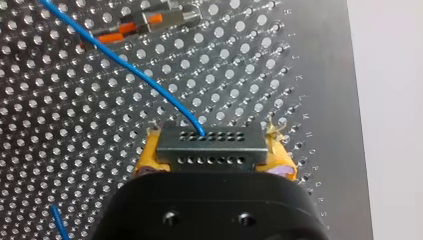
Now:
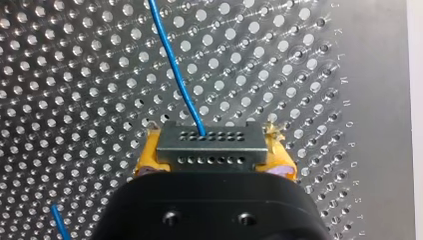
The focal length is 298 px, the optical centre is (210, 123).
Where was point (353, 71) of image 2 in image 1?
[309, 91]
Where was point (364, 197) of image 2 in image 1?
[327, 197]
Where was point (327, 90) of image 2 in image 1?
[289, 106]
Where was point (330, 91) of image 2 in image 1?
[291, 107]
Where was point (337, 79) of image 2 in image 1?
[297, 97]
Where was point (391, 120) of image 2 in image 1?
[344, 130]
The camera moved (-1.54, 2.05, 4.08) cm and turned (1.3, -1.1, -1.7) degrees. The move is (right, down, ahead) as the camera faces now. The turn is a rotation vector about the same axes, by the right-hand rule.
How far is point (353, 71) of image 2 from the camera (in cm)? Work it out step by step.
Match in image 1: (309, 91)
Lens distortion: small
Corrected for the turn = (309, 91) rotated by (-1.3, 1.1, 1.7) degrees = (316, 101)
Shift in x = 316 − 353 = -37 px
Pixels from centre = 316 − 210 = 106 px
Depth = (focal length × move right − pixels from centre × move ahead) / shift = (298 × (-1.54) − 106 × 4.08) / (-37) = (-458.92 − 432.48) / (-37) = -891.4 / (-37) = 24.1 cm
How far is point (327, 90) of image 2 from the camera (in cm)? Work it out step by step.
Match in image 1: (289, 106)
Lens distortion: small
Corrected for the turn = (289, 106) rotated by (-1.3, 1.1, 1.7) degrees = (295, 115)
Shift in x = 295 − 327 = -32 px
Pixels from centre = 295 − 210 = 85 px
Depth = (focal length × move right − pixels from centre × move ahead) / shift = (298 × (-1.54) − 85 × 4.08) / (-32) = (-458.92 − 346.8) / (-32) = -805.72 / (-32) = 25.2 cm
